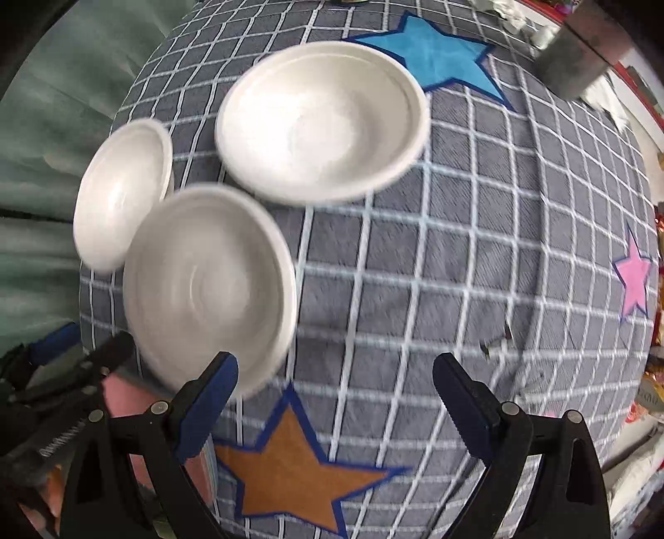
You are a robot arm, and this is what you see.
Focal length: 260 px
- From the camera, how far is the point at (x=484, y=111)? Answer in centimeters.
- That's 17 cm.
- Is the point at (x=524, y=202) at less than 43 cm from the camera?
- yes
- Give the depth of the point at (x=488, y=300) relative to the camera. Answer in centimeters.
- Somewhere near 18 cm.
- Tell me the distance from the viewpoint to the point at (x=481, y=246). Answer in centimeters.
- It's 18 cm away.
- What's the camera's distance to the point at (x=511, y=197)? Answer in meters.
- Looks like 0.18 m.
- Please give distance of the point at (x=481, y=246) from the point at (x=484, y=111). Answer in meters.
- Approximately 0.14 m.
